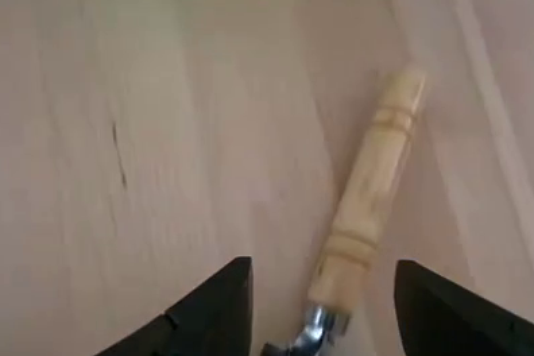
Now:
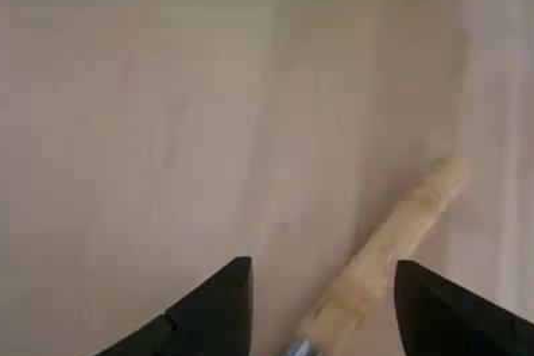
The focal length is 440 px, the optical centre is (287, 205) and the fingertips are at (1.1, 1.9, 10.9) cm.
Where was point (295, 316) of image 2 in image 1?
[304, 282]
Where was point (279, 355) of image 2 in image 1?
[298, 331]
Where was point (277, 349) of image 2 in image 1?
[295, 325]
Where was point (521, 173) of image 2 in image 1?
[491, 53]
